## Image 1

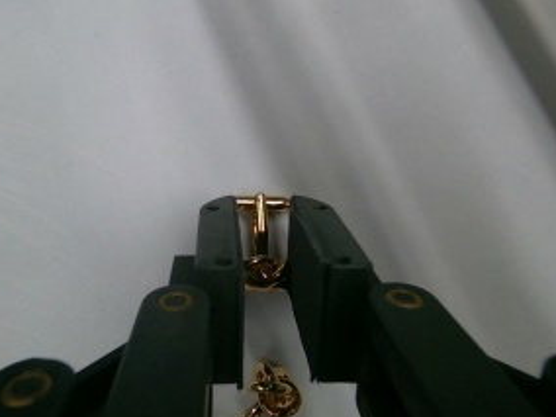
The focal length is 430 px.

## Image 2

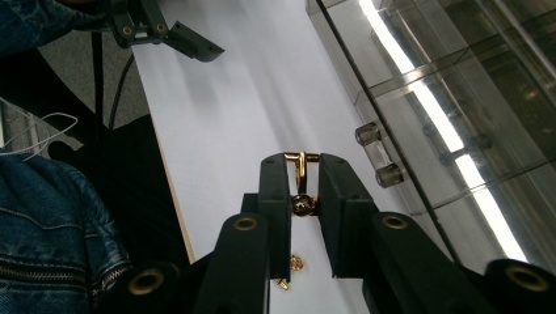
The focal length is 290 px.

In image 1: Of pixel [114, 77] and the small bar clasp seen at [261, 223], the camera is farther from pixel [114, 77].
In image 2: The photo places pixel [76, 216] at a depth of 0.27 m.
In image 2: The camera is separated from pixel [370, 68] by 0.25 m.
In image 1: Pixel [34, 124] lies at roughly 0.11 m from the camera.
